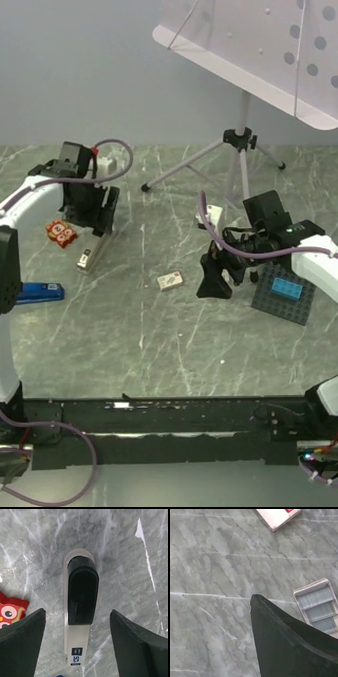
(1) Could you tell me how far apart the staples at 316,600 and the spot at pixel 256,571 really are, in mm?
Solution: 57 mm
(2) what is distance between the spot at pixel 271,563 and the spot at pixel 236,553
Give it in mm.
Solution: 33 mm
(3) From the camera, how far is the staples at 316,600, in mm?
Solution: 252 mm
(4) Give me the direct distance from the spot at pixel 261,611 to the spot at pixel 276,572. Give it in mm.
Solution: 136 mm
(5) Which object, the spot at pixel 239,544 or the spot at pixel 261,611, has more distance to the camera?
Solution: The spot at pixel 239,544
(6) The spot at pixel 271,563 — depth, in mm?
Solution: 258 mm
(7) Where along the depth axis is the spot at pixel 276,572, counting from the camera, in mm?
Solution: 259 mm
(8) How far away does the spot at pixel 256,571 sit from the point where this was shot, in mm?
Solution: 260 mm
